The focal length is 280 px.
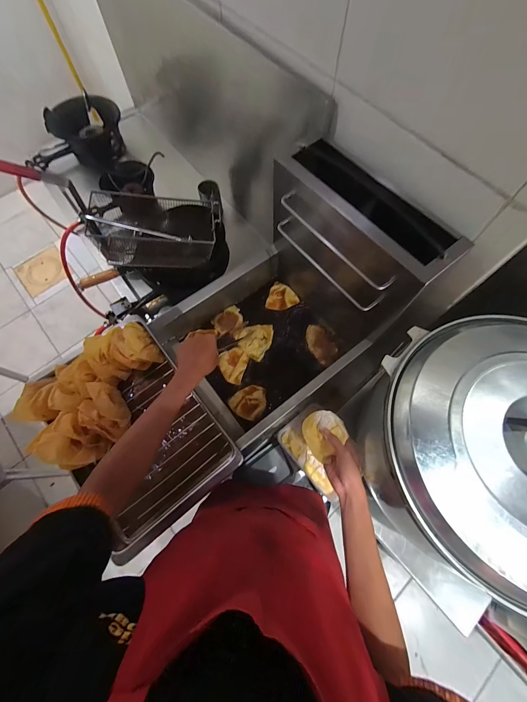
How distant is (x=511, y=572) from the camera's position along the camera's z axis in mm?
403

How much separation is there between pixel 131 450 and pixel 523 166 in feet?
2.320

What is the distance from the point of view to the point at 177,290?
1021 millimetres

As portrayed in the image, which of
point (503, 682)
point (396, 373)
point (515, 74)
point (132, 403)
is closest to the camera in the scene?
point (515, 74)

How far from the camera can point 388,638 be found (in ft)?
1.196

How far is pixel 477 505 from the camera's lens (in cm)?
43.5

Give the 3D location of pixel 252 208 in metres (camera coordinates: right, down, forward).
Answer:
(-0.048, -0.596, 1.172)

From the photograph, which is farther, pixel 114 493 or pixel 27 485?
pixel 27 485

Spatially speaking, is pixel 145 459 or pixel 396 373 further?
pixel 396 373

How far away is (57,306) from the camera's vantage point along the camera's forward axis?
5.072ft

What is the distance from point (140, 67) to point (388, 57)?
1.271 metres

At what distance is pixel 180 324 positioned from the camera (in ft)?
2.547

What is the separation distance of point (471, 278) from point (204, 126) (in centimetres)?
145.5

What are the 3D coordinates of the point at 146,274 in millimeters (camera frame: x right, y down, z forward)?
(-385, -252, 924)

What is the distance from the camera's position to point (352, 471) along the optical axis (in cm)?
51.2

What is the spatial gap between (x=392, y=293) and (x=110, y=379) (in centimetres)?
68.0

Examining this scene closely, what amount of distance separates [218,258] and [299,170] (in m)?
0.397

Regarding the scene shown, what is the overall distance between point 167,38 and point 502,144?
1.419 metres

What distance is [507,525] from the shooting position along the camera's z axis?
0.420 m

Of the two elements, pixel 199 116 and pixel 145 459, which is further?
pixel 199 116

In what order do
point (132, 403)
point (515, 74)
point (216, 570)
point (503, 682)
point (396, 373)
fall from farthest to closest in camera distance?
point (503, 682) → point (132, 403) → point (396, 373) → point (515, 74) → point (216, 570)

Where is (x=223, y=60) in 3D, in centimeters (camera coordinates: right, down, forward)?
(-16.1, -117.9, 114.1)

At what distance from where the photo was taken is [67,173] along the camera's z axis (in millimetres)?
1248
